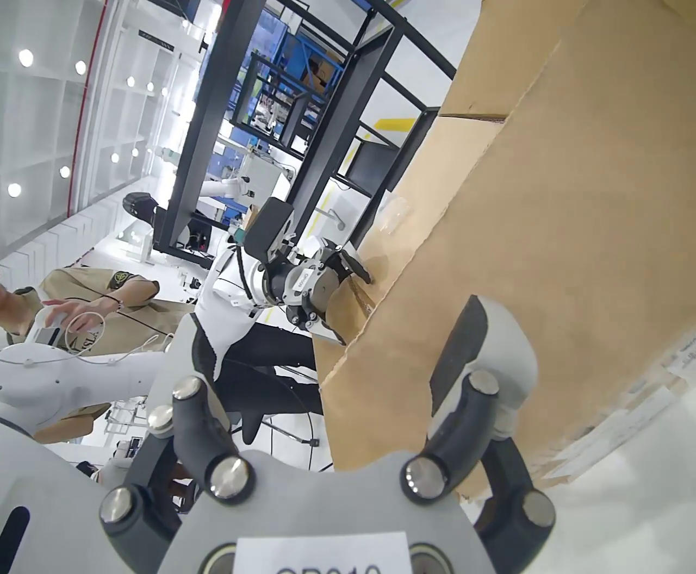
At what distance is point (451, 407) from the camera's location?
0.073 m

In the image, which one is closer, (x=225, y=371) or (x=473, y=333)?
(x=473, y=333)

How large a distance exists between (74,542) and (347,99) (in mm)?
1043

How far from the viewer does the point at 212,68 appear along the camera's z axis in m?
0.559

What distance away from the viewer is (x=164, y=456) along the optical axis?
0.236 feet

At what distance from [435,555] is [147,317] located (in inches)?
38.00

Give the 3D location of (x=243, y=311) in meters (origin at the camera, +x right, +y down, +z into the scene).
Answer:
(-0.156, 0.045, 0.428)

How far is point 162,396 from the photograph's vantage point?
81 mm

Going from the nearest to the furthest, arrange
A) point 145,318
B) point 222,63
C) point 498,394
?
point 498,394
point 222,63
point 145,318

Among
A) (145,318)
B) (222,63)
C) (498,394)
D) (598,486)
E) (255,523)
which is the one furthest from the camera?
(145,318)

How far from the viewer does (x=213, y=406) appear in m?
0.078

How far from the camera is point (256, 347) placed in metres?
0.843

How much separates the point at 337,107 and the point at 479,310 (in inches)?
37.32

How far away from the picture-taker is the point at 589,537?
19.4 centimetres

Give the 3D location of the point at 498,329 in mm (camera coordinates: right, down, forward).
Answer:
(50, 14, 81)

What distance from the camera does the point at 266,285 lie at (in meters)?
0.370

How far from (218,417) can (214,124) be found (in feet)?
2.924

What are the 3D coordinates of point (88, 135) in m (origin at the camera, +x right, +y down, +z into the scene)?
(-3.749, -2.242, 3.638)

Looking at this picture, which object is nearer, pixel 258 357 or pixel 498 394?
pixel 498 394

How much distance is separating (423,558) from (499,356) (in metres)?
0.053

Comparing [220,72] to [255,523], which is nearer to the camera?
[255,523]

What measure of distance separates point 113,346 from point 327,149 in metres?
0.834

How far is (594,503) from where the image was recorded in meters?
0.201
